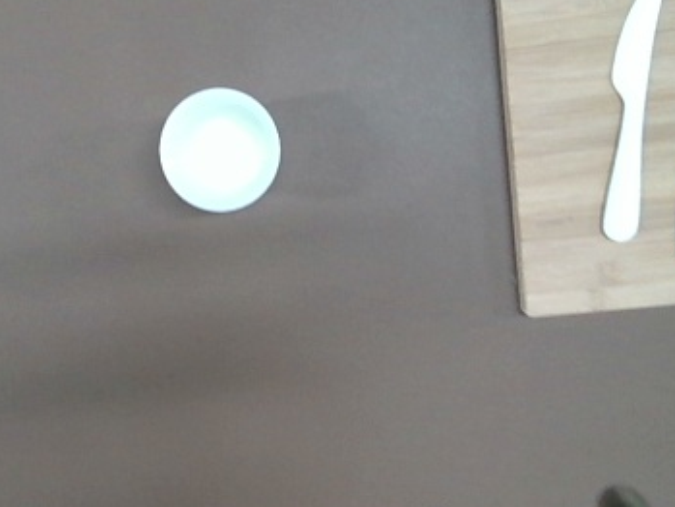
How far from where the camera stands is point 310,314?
0.561 m

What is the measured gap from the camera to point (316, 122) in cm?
54.3

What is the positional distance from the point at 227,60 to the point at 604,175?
0.273 metres

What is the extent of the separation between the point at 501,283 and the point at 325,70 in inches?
7.82

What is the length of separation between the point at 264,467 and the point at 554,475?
0.216m

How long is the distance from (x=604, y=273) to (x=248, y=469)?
0.974ft

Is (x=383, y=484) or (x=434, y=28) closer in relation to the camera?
(x=434, y=28)

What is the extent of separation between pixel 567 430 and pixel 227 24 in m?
0.387

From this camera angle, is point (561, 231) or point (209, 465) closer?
point (561, 231)

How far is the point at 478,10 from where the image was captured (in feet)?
1.747

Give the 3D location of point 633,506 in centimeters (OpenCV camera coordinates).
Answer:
(4.7, 4.1, 12.7)

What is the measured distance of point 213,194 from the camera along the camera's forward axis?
473 mm

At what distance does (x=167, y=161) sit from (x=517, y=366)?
0.964ft

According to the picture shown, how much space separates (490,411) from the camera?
1.876 feet

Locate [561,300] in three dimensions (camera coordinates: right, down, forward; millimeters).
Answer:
(154, 33, 547)

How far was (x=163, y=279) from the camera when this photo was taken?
21.91 inches

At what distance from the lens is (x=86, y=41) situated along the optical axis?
53.2 cm

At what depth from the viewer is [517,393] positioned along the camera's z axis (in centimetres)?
57.0

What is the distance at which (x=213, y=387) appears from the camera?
568mm

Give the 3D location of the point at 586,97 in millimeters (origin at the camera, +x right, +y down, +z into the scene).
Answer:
(165, -105, 526)
